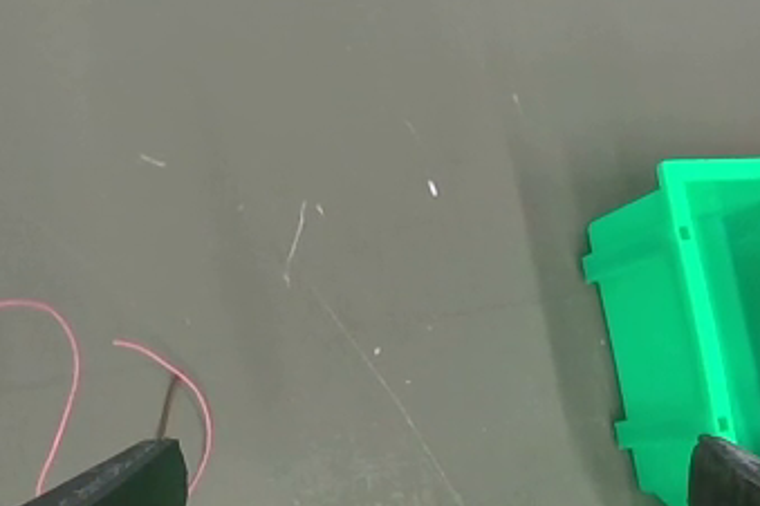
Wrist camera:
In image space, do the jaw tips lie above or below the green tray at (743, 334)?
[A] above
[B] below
B

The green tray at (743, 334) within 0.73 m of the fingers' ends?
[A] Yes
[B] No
A

